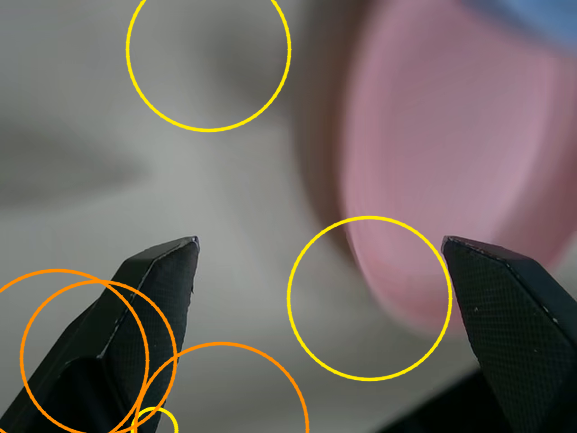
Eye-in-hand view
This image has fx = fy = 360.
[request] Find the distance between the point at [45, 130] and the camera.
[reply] 3.5 inches.
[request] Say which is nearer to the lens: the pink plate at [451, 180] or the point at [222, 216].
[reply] The point at [222, 216].
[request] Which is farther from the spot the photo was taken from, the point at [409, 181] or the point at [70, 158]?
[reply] The point at [409, 181].
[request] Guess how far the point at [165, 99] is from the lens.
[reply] 3.9 inches.
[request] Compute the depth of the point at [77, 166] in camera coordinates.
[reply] 3.7 inches.
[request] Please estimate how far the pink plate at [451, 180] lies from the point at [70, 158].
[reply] 5.9 inches.
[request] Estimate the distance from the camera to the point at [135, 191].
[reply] 4.1 inches.
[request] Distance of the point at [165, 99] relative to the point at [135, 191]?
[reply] 1.1 inches.
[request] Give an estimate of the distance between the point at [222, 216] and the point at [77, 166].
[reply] 1.7 inches.
